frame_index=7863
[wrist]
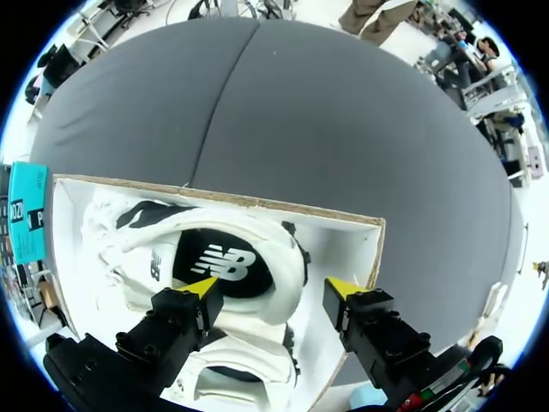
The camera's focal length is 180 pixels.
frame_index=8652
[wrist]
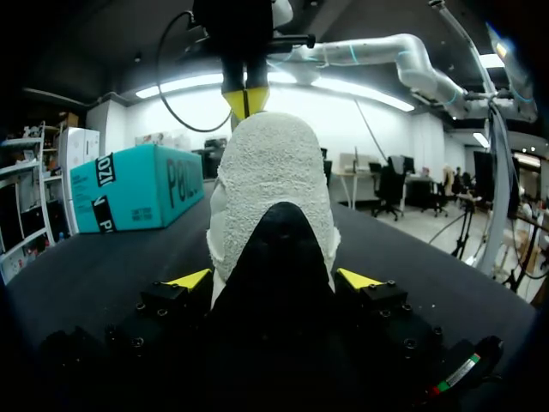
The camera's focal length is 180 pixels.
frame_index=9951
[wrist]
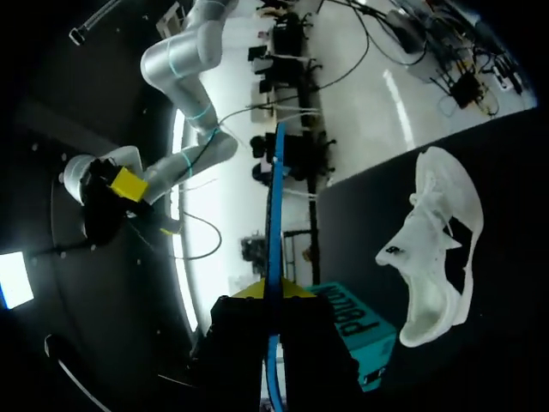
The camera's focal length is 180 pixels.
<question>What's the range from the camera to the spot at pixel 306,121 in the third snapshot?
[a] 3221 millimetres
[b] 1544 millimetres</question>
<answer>[a]</answer>
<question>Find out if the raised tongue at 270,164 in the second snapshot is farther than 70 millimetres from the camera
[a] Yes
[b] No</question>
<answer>[a]</answer>
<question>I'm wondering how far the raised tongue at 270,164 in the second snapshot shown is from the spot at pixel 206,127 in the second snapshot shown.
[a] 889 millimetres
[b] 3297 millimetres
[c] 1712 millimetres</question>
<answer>[b]</answer>
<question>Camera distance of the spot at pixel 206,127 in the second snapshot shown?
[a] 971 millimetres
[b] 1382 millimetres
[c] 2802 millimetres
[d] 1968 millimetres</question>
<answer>[c]</answer>
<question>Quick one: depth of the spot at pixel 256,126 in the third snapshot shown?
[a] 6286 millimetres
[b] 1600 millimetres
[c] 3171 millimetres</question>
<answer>[c]</answer>
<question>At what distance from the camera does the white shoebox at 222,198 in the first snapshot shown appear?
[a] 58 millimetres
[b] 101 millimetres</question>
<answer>[b]</answer>
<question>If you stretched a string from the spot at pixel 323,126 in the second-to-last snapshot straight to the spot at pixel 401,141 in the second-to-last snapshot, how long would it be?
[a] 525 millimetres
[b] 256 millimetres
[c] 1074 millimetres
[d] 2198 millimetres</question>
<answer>[d]</answer>
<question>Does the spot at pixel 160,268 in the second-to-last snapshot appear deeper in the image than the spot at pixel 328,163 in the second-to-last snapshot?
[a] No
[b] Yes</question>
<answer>[a]</answer>
